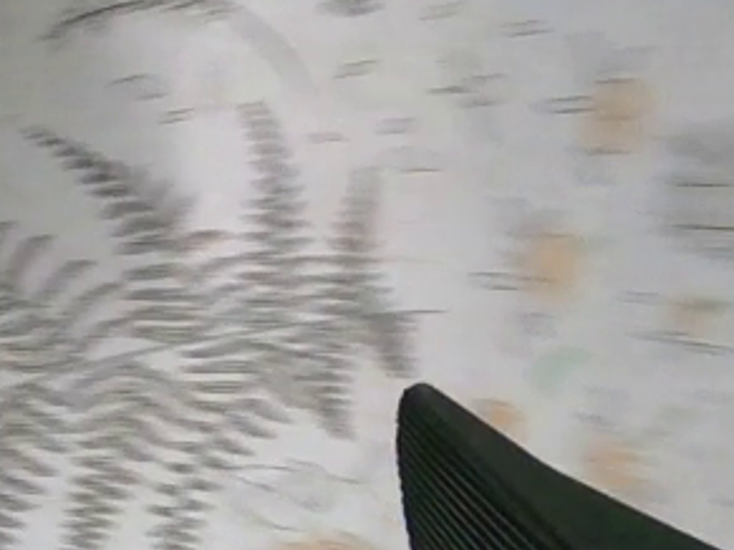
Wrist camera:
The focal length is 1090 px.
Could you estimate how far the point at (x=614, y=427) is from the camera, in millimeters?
270 millimeters
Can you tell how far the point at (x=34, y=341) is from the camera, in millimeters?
209 millimeters
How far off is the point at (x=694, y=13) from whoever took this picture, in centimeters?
24.6 centimeters
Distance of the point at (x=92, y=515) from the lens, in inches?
8.8 inches
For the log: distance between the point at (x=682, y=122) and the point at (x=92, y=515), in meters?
0.155 meters
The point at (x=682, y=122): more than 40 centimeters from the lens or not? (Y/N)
N
